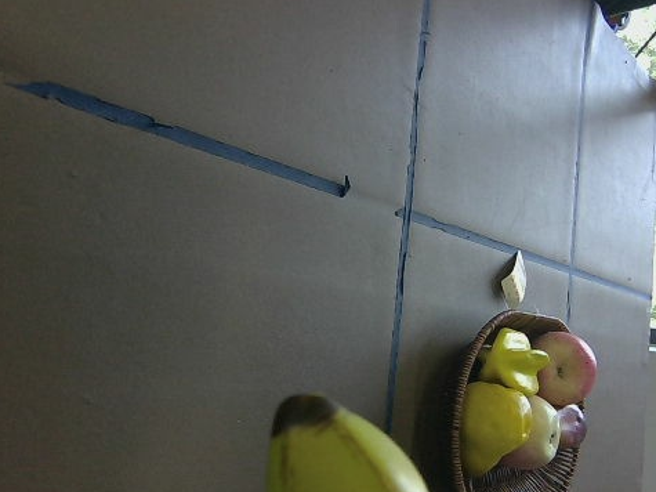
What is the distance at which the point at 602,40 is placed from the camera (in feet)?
3.215

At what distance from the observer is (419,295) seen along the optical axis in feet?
1.980

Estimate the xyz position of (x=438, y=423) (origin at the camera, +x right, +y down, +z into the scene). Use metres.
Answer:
(0.108, 0.174, 0.622)

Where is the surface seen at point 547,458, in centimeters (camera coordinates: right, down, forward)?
(21.9, 21.2, 62.8)

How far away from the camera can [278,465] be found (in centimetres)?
19.8

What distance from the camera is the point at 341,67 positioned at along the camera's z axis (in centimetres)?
52.5

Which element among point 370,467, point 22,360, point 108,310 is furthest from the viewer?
point 108,310

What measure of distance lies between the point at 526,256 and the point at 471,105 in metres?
0.209

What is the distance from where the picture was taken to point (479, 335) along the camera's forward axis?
610mm

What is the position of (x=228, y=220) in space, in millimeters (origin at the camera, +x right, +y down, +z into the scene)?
(-67, -17, 436)

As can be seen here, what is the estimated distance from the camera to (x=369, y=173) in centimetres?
55.1

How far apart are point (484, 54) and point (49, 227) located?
51.6 centimetres

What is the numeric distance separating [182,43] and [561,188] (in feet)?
1.989

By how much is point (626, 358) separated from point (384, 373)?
0.681 metres

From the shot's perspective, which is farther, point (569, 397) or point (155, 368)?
point (569, 397)

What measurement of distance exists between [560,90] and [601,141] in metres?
0.166

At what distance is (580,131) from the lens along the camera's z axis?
2.990 ft

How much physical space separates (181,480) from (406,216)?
0.997ft

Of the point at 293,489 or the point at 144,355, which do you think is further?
the point at 144,355

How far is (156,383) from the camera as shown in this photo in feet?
1.287

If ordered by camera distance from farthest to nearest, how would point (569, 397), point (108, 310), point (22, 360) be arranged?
point (569, 397) > point (108, 310) > point (22, 360)

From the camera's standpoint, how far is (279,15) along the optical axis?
475 mm
